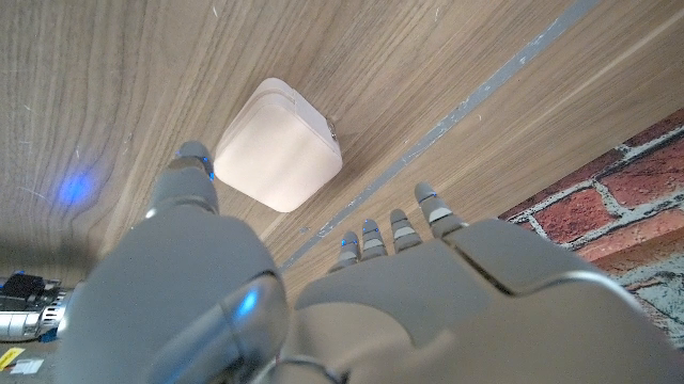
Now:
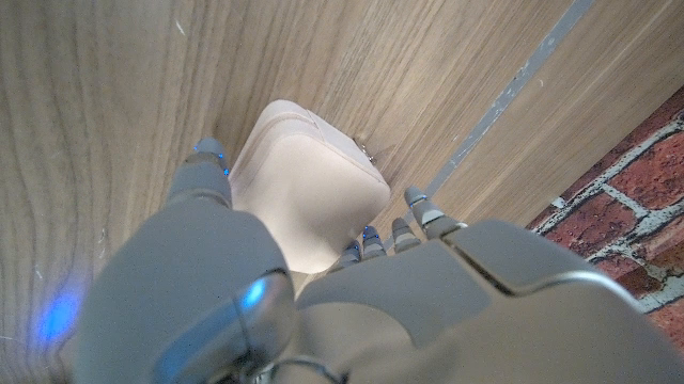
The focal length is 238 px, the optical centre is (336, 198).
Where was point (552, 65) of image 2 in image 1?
[488, 106]
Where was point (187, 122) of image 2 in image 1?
[206, 73]
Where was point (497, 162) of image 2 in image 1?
[441, 171]
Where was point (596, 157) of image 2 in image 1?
[530, 192]
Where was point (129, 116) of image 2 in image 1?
[168, 59]
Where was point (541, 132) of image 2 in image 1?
[480, 157]
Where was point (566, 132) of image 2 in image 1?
[502, 163]
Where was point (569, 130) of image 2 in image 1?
[504, 162]
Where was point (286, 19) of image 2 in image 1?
[287, 23]
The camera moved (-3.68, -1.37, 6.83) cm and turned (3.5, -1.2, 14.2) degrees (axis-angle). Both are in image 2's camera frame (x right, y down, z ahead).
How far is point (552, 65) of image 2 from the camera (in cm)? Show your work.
Match in image 1: (488, 106)
Lens distortion: small, but non-square pixels can throw off triangulation
Depth by eye: about 21.2 cm
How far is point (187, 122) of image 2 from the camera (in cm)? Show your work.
Match in image 1: (206, 73)
Lens distortion: small, but non-square pixels can throw off triangulation
Depth by eye: about 14.4 cm
